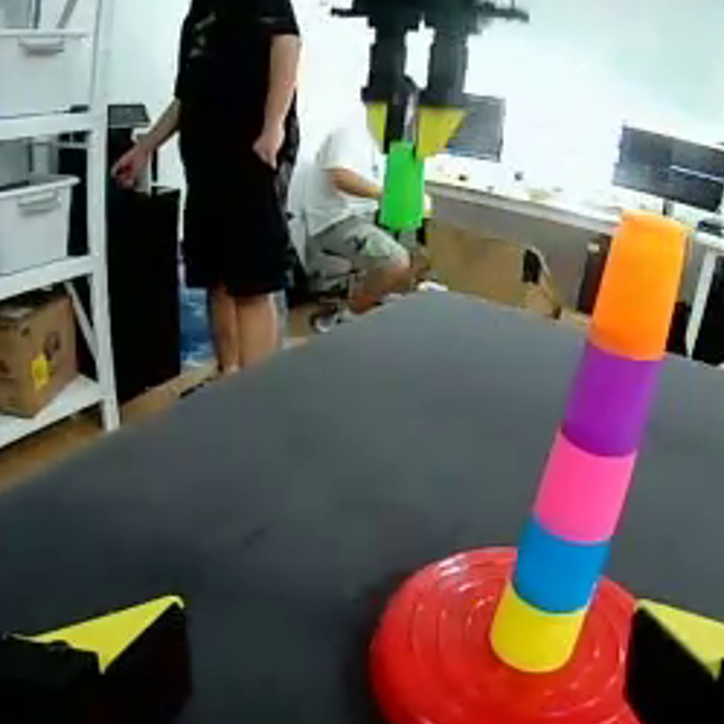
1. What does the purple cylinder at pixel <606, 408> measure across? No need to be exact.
Around 0.03 meters.
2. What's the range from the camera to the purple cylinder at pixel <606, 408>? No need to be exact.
Around 0.24 meters.
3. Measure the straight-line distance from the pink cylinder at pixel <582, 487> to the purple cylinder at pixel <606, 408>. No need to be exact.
Around 0.04 meters.
